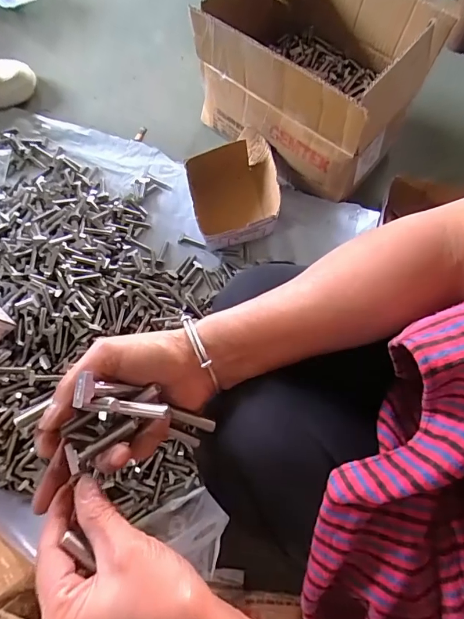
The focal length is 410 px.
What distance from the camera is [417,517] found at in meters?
0.275

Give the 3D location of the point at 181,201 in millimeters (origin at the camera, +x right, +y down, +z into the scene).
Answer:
(-103, -223, 820)

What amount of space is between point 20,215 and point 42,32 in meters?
0.506

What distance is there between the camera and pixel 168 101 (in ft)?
2.991

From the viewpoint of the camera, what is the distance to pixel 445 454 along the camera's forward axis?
0.786 ft

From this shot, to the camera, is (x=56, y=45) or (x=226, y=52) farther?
(x=56, y=45)

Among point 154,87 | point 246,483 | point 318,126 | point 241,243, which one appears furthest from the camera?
point 154,87

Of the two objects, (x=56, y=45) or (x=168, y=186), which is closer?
(x=168, y=186)

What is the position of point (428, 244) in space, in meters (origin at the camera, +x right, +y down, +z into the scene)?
(0.144, -0.048, 0.295)

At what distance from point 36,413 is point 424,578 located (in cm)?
27.3

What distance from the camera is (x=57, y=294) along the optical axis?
668 millimetres

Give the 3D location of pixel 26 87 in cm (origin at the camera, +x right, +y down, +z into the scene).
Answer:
(-44.2, -47.9, 84.6)

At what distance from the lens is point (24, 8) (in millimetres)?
947

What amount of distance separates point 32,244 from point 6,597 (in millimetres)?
495

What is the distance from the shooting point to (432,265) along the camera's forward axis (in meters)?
0.294

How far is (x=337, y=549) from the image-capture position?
27.1 cm

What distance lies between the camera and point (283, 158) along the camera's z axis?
2.460 ft

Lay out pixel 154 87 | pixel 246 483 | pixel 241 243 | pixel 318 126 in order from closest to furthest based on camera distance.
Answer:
pixel 246 483, pixel 318 126, pixel 241 243, pixel 154 87

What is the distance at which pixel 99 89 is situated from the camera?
89.4cm

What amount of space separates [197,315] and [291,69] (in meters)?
0.404

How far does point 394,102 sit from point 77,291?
586 millimetres

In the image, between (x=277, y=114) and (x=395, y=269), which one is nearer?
(x=395, y=269)

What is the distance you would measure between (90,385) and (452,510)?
0.252 m
